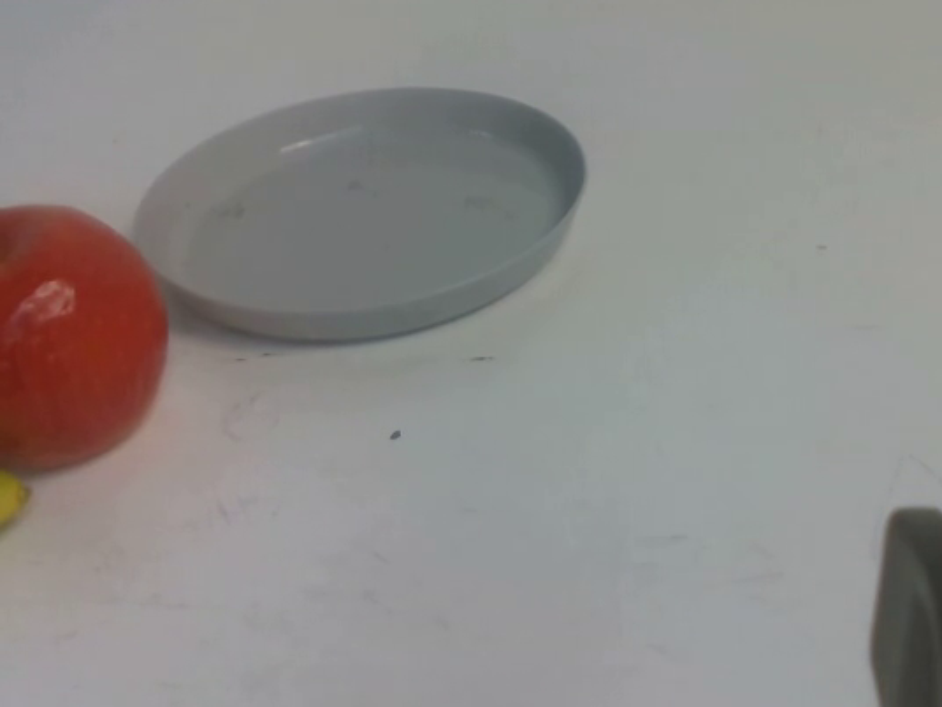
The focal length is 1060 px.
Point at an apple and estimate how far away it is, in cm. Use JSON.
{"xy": [71, 336], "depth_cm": 31.2}
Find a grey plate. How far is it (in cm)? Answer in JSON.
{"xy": [371, 203], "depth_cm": 45.8}
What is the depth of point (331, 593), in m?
0.29
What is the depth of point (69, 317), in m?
0.31
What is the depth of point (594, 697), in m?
0.26
